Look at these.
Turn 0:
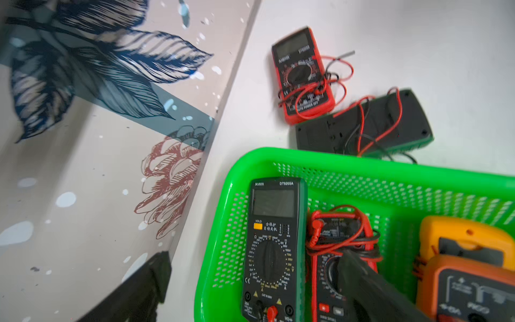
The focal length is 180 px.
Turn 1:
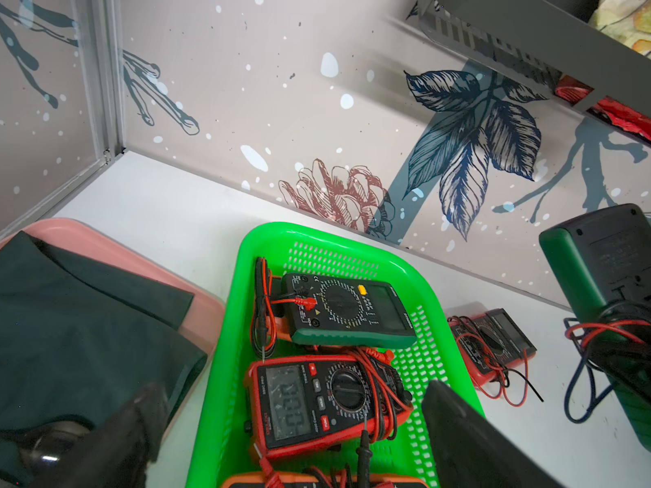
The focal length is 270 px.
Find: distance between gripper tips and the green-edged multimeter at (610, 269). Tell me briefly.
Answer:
I estimate 10.7 inches.
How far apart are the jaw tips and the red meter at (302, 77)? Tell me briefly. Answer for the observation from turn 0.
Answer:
Close to 12.3 inches.
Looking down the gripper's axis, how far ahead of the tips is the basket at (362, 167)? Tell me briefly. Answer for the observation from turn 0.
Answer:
About 4.2 inches along the axis.
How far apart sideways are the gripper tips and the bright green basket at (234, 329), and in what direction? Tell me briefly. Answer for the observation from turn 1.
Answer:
Best guess: 2.1 inches to the left.
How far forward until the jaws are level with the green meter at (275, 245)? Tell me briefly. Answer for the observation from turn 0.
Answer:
3.9 inches in the pointing direction.
